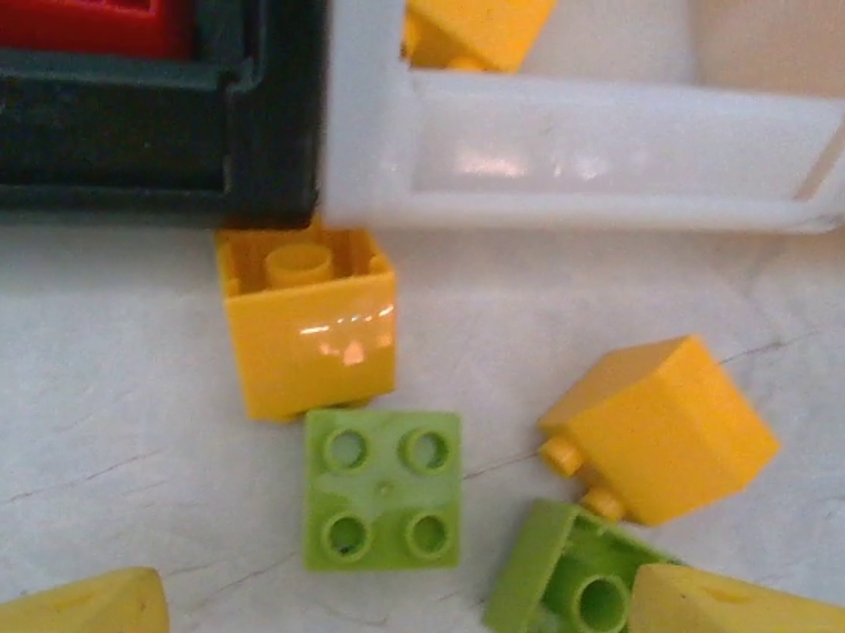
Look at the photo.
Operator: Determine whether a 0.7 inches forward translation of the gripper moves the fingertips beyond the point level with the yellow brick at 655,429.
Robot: no
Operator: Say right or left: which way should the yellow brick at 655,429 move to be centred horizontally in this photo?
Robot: left
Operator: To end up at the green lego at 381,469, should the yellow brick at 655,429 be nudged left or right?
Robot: left
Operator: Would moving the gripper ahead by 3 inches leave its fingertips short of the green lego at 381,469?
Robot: no
